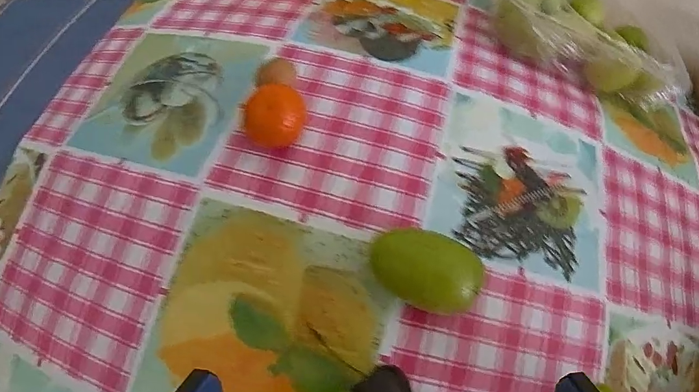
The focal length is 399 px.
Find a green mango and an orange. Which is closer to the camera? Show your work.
Green mango: pixel (427, 270), depth: about 17.4 cm
Orange: pixel (275, 116), depth: about 19.5 cm
Comparison: 17.4 < 19.5
Closer to the camera: green mango
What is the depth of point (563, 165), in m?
0.25
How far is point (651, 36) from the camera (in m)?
0.28
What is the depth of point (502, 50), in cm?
28.3
